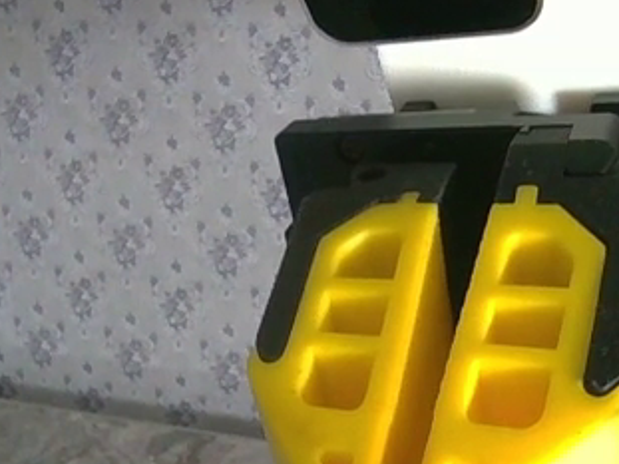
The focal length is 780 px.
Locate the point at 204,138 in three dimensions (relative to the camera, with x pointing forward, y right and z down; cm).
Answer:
(80.5, -10.4, -9.2)

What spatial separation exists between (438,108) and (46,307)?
2.674ft

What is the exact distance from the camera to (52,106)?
0.85 meters

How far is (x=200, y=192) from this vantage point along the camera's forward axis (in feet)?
2.69

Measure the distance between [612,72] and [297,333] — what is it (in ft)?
0.27

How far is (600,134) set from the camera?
0.13 m

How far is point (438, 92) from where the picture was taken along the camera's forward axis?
6.54 inches

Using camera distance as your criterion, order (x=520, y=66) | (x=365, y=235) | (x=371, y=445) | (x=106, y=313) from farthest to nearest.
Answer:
(x=106, y=313)
(x=520, y=66)
(x=365, y=235)
(x=371, y=445)

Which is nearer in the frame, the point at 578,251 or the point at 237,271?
the point at 578,251

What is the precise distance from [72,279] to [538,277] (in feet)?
2.71

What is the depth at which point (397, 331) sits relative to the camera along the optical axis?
0.12 metres

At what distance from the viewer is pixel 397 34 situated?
5.63 inches

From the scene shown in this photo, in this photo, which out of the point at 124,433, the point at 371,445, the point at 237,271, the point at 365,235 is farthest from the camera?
the point at 237,271

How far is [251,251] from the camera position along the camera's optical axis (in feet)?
2.67

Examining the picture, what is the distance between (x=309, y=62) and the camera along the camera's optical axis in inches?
29.75

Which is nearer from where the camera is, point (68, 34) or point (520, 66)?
point (520, 66)

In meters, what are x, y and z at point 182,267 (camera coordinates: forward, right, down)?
(0.843, -0.134, 0.039)

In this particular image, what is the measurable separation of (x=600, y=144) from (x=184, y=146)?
2.333 feet

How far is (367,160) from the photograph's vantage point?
0.509ft

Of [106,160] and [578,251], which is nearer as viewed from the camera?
[578,251]

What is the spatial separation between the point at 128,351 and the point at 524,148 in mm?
805

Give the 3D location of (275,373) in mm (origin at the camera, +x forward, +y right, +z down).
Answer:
(119, -5, 22)

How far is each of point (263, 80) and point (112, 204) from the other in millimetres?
216
